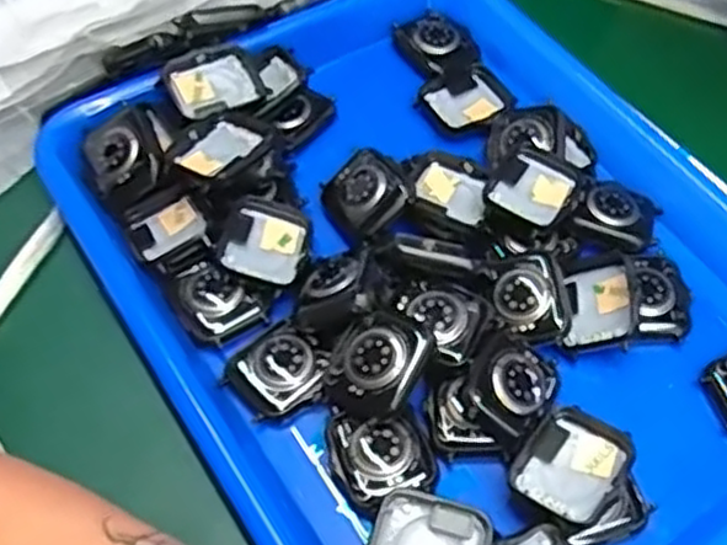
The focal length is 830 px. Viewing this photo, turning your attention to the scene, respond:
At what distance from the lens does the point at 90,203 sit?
1.270ft

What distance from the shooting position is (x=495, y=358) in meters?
0.323

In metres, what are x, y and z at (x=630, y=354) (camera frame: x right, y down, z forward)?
(0.114, 0.035, 0.344)

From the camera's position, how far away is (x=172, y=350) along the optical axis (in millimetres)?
358

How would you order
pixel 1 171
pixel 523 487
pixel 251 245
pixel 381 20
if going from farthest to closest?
pixel 381 20 > pixel 1 171 > pixel 251 245 > pixel 523 487

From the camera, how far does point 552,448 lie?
313mm

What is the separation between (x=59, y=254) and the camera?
1.297ft

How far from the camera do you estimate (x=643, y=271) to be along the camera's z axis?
13.95 inches

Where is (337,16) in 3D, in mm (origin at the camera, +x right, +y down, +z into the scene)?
(-13, -136, 448)

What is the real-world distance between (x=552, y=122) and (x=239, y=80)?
156mm

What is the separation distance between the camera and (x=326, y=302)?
344mm

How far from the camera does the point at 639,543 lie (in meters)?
0.299

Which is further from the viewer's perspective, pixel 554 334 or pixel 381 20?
pixel 381 20

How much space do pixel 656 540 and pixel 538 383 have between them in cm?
7.4

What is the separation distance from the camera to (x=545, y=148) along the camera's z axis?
38.8 centimetres

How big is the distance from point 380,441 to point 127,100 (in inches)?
8.23

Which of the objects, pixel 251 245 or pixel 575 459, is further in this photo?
pixel 251 245

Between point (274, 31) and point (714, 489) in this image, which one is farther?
point (274, 31)

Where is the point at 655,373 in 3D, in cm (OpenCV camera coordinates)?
(12.4, 4.3, 34.1)

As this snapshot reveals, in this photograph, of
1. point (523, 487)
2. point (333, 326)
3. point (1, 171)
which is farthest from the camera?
point (1, 171)

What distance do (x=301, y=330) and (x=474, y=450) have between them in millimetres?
86

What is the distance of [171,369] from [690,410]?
0.715ft

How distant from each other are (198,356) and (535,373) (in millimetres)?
142
